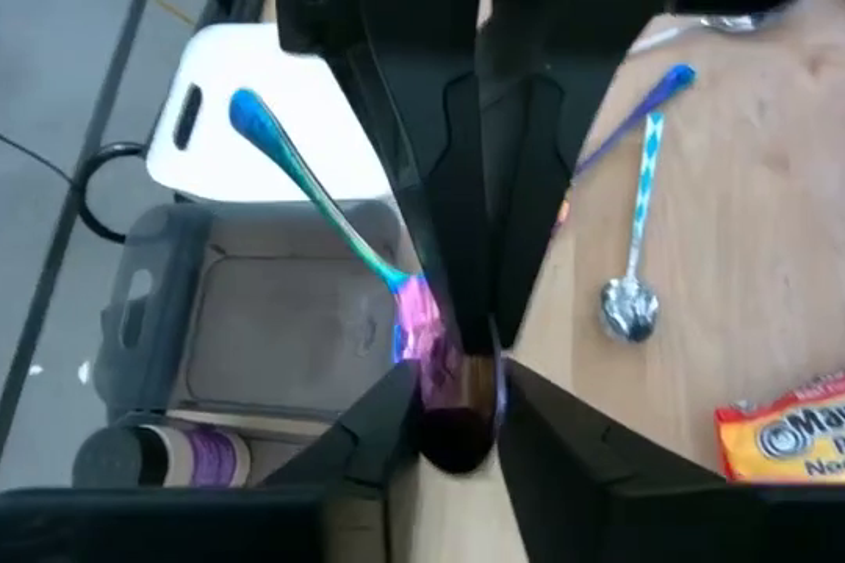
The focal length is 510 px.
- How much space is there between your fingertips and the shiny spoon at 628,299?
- Around 25.8 cm.
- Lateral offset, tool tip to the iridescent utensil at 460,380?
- Right by 0.1 cm.
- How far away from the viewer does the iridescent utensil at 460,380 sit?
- Around 10.0 cm.
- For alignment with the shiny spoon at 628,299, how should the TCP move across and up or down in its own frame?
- Right by 13.5 cm, down by 6.5 cm.
